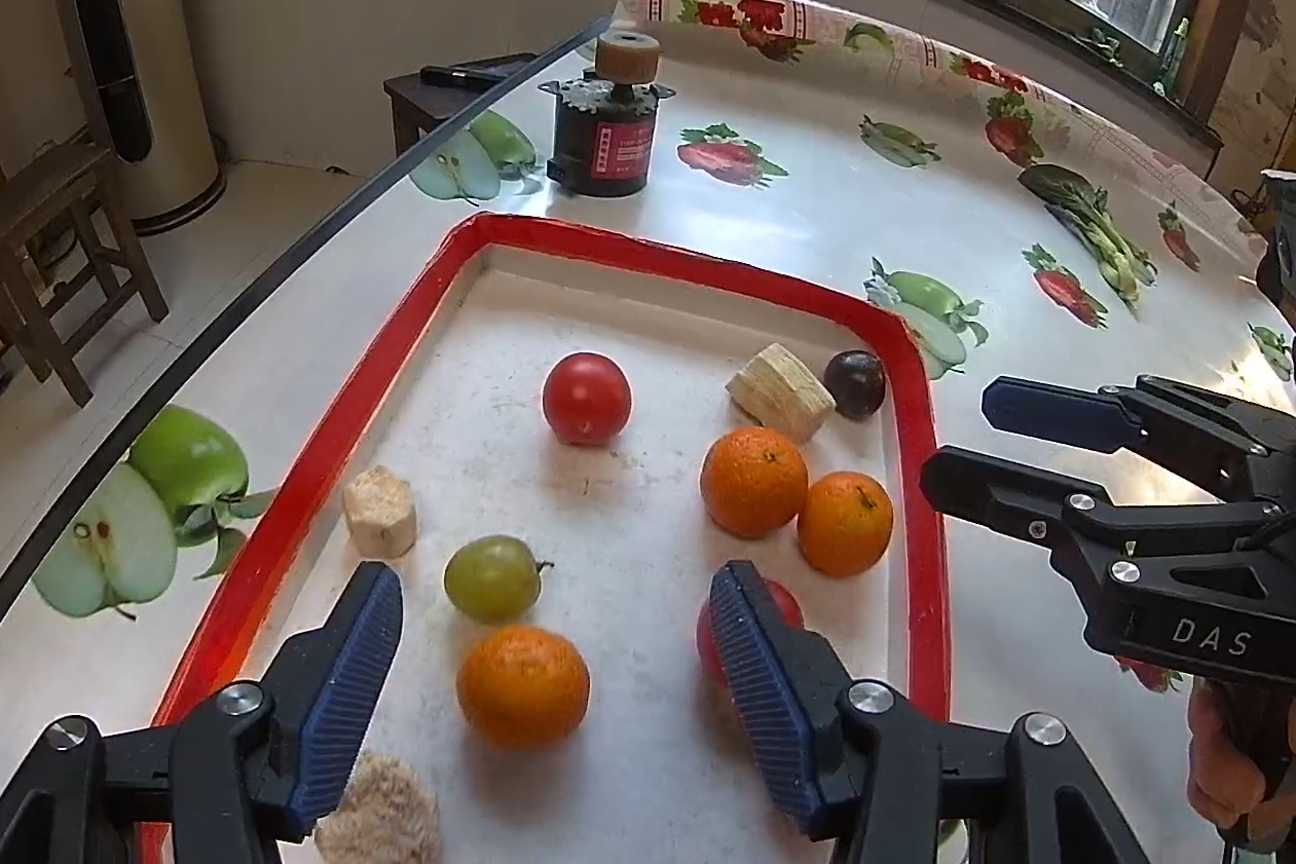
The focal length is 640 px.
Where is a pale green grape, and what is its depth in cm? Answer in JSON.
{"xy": [491, 578], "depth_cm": 17.4}
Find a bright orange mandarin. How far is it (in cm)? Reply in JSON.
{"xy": [522, 686], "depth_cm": 14.7}
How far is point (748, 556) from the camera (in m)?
0.205
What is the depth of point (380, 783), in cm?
12.9
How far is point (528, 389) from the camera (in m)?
0.249
